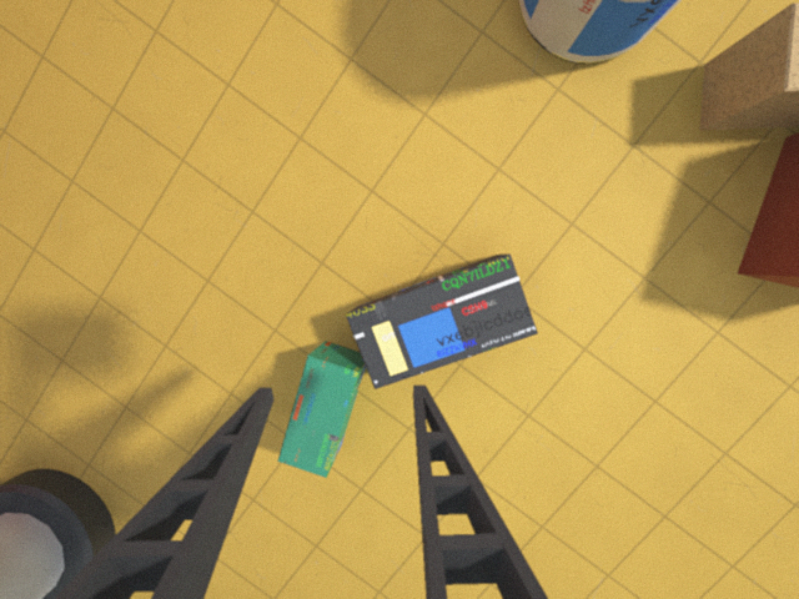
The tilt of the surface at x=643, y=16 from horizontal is 90°.
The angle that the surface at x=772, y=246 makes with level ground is 90°.
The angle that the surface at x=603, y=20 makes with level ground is 90°.
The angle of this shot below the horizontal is 82°.
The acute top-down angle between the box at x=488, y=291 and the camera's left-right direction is 21°.
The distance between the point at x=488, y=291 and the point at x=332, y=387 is 9cm.
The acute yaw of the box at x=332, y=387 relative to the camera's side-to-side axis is 73°.
